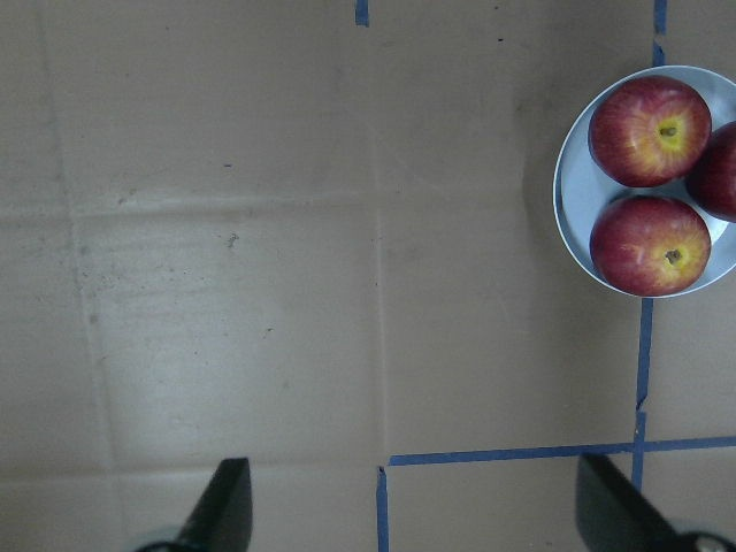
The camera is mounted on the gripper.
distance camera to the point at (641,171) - 376 millimeters
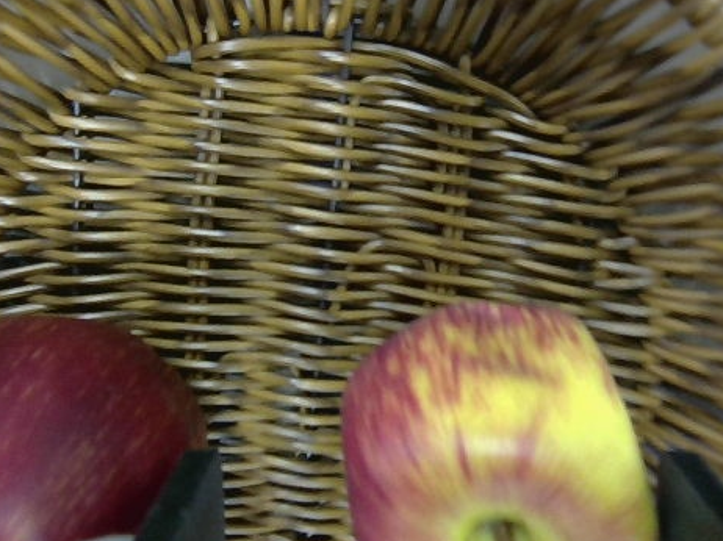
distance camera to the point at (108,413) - 149 millimeters
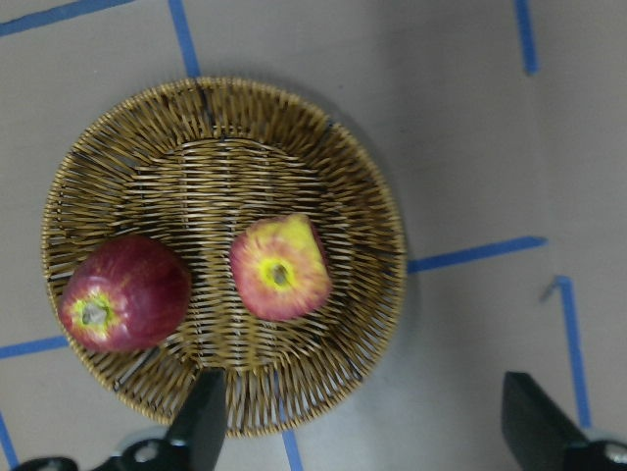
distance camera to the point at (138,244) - 301 millimeters
